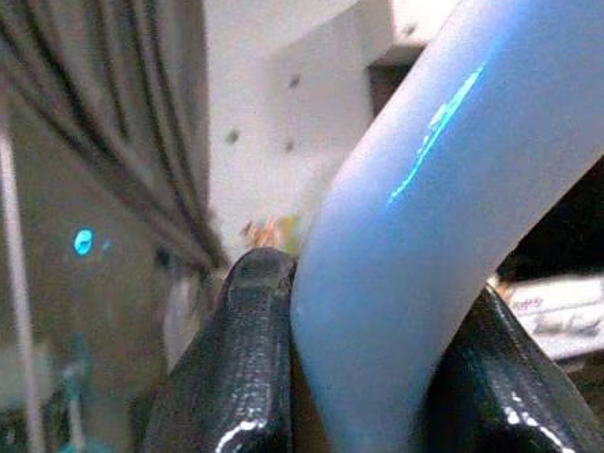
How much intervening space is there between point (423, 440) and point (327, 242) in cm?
2.9

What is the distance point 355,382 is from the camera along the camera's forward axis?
2.62 inches

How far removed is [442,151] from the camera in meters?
0.062

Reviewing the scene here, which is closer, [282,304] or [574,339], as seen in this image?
[282,304]

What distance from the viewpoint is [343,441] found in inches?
2.72

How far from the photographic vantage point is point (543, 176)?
2.50 inches

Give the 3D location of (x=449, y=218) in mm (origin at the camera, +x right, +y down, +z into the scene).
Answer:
(17, -1, 63)

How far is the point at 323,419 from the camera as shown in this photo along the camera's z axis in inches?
2.72

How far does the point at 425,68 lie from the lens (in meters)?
0.067

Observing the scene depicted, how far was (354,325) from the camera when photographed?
0.065 meters

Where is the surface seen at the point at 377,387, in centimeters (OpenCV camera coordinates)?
(0.9, 1.9, 6.6)

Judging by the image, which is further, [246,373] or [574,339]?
[574,339]

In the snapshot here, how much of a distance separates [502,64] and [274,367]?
4.2 cm

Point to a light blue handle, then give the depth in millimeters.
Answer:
[476, 170], 62 millimeters

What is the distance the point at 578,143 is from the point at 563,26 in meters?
0.013

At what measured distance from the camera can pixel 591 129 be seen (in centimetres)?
6.3

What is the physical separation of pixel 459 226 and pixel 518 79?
18 millimetres
